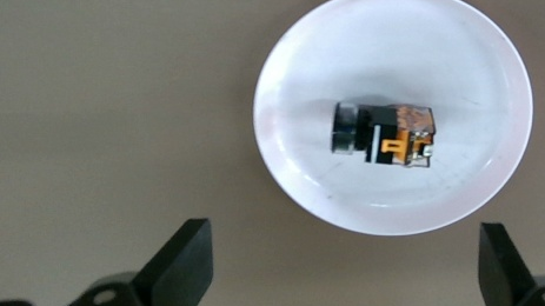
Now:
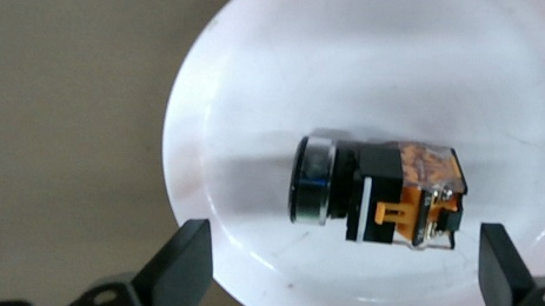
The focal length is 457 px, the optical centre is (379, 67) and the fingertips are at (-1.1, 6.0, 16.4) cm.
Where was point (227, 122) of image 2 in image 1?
[291, 94]
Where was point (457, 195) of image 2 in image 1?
[430, 135]
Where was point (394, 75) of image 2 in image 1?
[393, 63]
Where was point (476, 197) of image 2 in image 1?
[446, 138]
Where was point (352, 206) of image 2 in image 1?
[368, 142]
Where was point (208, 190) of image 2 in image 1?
[279, 136]
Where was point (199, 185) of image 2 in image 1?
[273, 134]
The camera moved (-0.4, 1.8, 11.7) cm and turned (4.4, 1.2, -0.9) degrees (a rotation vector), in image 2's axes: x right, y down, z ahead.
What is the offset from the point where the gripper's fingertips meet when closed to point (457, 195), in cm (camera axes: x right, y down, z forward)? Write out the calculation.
Same point in image 1: (430, 135)
Lens distortion: small
Corrected for the turn = (430, 135) rotated by (-4.4, -1.2, 0.9) degrees = (420, 172)
Parallax in x = 420 − 457 = -37 px
Pixels from centre = 420 − 379 = 41 px
Depth = (focal length × move right − pixels from centre × move ahead) ÷ parallax = (457 × (-0.4) − 41 × 11.7) ÷ (-37) = (-182.8 − 479.7) ÷ (-37) = -662.5 ÷ (-37) = 17.9 cm
Right of the camera = (x − centre x) × depth ÷ focal length = (457 − 379) × 17.9 ÷ 457 = 3.1 cm
Down from the camera = (y − centre y) × depth ÷ focal length = (195 − 67) × 17.9 ÷ 457 = 5.0 cm
Offset = (right, down, depth) − fingertips = (3.1, 5.0, 17.9) − (-1.1, 6.0, 16.4) = (4.2, -1.0, 1.5) cm
If I closed now, would that point be between the fingertips? no
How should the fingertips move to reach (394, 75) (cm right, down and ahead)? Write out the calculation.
Same point in image 1: (393, 63)
Lens distortion: small
Corrected for the turn = (393, 63) rotated by (-4.4, -1.2, 0.9) degrees = (383, 98)
Parallax in y = 98 − 75 = 23 px
Pixels from centre = 98 − 67 = 31 px
Depth = (focal length × move down − pixels from centre × move ahead) ÷ parallax = (457 × 1.8 − 31 × 11.7) ÷ 23 = (822.6 − 362.7) ÷ 23 = 459.9 ÷ 23 = 20.0 cm
Right of the camera = (x − centre x) × depth ÷ focal length = (394 − 379) × 20.0 ÷ 457 = 0.7 cm
Down from the camera = (y − centre y) × depth ÷ focal length = (75 − 67) × 20.0 ÷ 457 = 0.4 cm
Offset = (right, down, depth) − fingertips = (0.7, 0.4, 20.0) − (-1.1, 6.0, 16.4) = (1.8, -5.6, 3.6) cm
If I closed now, would that point be between the fingertips? no
